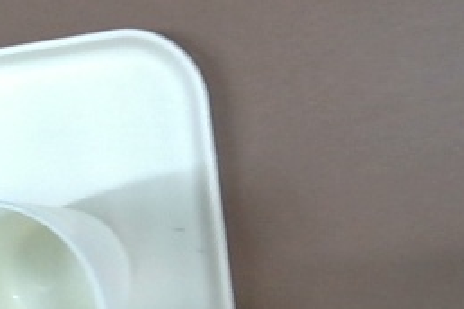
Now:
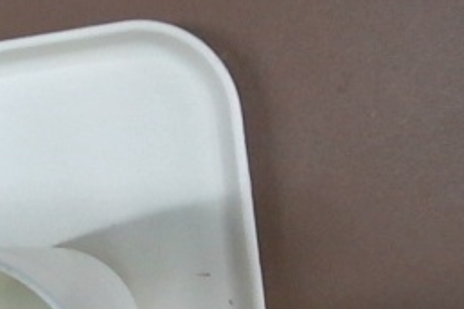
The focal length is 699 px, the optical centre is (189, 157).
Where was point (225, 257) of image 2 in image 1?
[195, 215]
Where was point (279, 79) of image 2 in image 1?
[238, 75]
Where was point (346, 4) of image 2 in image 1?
[290, 16]
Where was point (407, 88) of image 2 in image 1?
[338, 83]
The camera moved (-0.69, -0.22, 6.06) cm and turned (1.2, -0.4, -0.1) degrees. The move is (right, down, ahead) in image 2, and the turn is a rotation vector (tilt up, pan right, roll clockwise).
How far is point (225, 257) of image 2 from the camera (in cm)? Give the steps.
Match in image 1: (195, 215)
Lens distortion: small
With the camera's turn undone = (195, 215) rotated by (-1.2, 0.4, 0.1) degrees = (200, 230)
Parallax in y = 230 - 257 = -27 px
Pixels from centre = 230 - 157 = 73 px
Depth = (focal length * move down - pixels from centre * move ahead) / parallax = (699 * (-0.22) - 73 * 6.06) / (-27) = (-153.78 - 442.38) / (-27) = -596.16 / (-27) = 22.1 cm
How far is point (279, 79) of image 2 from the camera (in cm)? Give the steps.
Match in image 1: (238, 75)
Lens distortion: small
With the camera's turn undone = (238, 75) rotated by (-1.2, 0.4, 0.1) degrees = (243, 90)
Parallax in x = 243 - 279 = -36 px
Pixels from centre = 243 - 189 = 54 px
Depth = (focal length * move right - pixels from centre * move ahead) / parallax = (699 * (-0.69) - 54 * 6.06) / (-36) = (-482.31 - 327.24) / (-36) = -809.55 / (-36) = 22.5 cm
